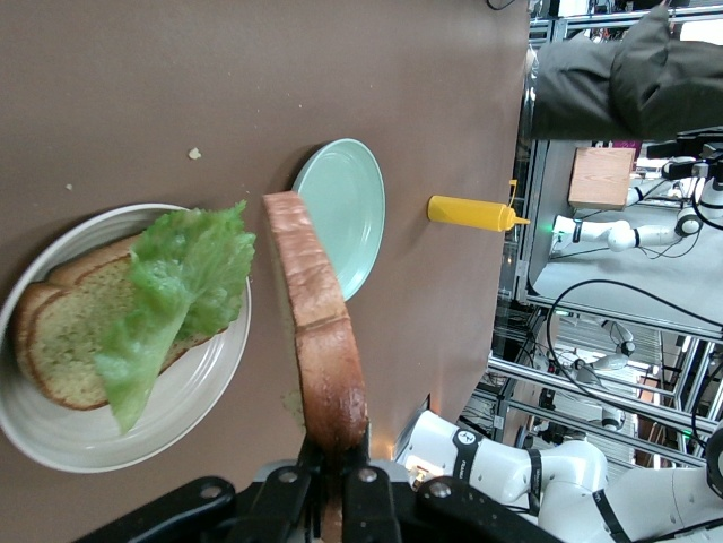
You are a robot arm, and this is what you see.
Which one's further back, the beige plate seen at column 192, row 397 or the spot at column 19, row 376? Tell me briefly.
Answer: The more distant is the beige plate seen at column 192, row 397.
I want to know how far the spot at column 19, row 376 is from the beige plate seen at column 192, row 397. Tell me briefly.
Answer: I'd say 142 millimeters.
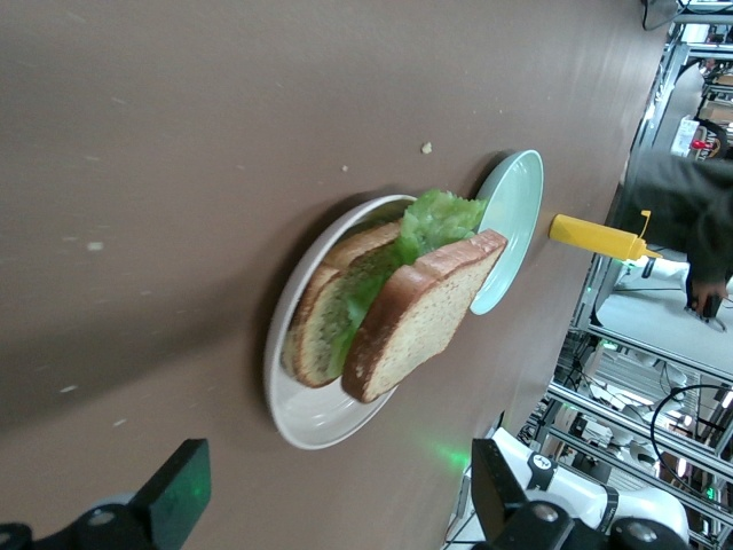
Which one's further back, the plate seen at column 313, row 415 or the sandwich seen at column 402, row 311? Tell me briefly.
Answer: The more distant is the plate.
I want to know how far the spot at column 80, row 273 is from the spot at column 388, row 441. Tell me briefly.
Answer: I'd say 404 millimeters.
